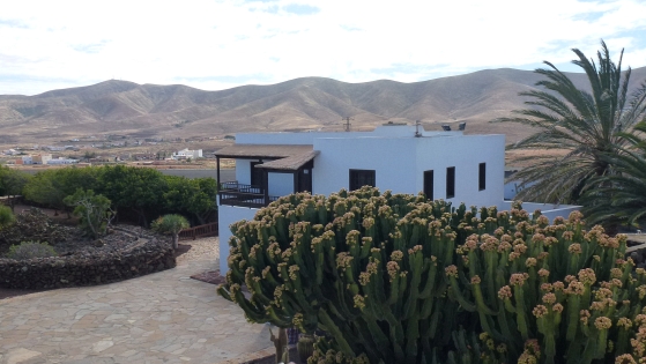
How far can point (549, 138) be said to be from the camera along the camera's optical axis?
50.6 ft

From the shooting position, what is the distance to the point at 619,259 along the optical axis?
5908mm

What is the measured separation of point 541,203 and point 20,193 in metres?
25.2

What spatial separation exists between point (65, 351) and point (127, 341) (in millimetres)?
1320

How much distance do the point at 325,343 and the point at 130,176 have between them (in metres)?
21.5

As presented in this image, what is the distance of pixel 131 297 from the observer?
16.3m

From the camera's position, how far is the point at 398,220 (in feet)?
23.6

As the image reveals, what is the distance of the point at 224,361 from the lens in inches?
453

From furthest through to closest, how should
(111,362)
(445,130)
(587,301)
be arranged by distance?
(445,130) > (111,362) > (587,301)

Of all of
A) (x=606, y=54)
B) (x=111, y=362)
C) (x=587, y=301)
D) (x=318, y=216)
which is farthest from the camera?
(x=606, y=54)

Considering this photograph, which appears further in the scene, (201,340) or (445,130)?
(445,130)

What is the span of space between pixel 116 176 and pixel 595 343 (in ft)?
83.0

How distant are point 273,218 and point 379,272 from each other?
199 cm

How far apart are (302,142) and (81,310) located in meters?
8.75

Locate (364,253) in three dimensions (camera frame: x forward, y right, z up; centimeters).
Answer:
(652, 49, -84)

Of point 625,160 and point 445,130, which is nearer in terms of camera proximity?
point 625,160

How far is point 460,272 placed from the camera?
6.14 m

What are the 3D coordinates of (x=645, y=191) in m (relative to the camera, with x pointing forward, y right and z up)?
(11.39, 6.55, -0.19)

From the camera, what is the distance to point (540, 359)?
5.13 metres

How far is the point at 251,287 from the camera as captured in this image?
711cm

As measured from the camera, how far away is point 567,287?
4.95 metres

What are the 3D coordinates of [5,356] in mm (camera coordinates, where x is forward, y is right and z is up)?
(11795, -6811, -3741)

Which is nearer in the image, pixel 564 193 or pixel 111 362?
pixel 111 362
